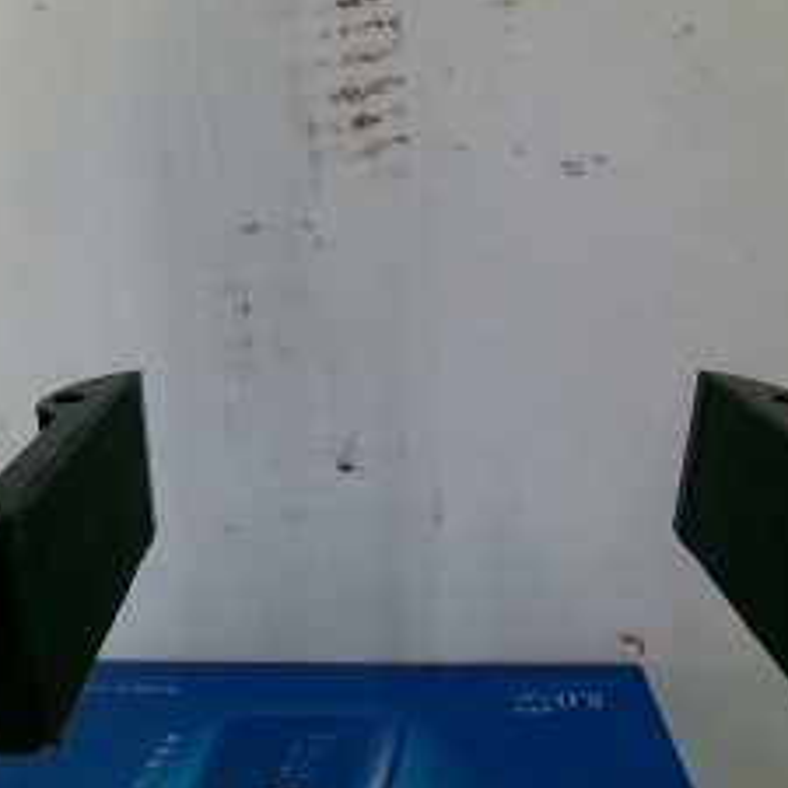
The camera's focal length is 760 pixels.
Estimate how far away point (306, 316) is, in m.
0.306
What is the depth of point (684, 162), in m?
0.278
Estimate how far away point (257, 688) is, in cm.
30.9
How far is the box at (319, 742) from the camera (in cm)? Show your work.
Actual span ~ 21.4 cm
Endpoints: (64, 742), (670, 742)
Apparent span = 670 - 64 = 606 px
Distance from the camera = focal length * actual span / apparent span = 760 * 21.4 / 606 = 26.8 cm
